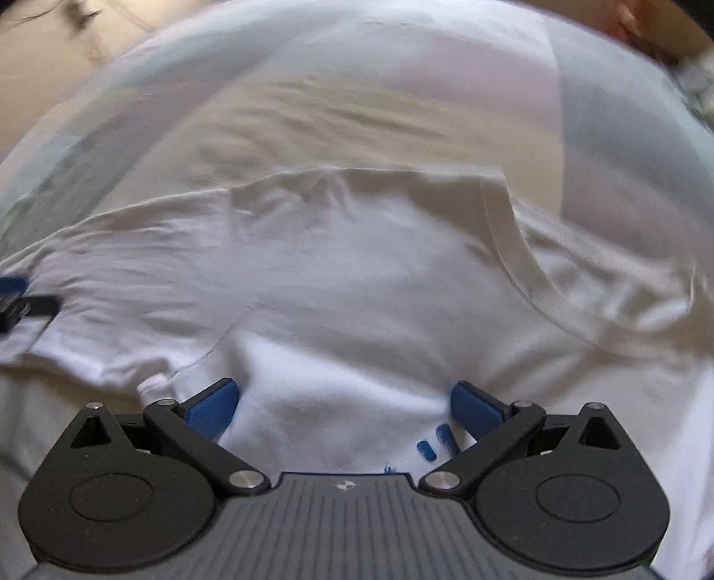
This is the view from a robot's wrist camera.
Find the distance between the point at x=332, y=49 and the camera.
35.4 centimeters

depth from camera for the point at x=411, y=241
18.7 centimeters

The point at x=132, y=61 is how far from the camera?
53.9 centimeters

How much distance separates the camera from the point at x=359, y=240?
19.0 centimeters

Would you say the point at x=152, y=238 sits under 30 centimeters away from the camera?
Yes

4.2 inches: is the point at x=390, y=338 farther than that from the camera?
Yes

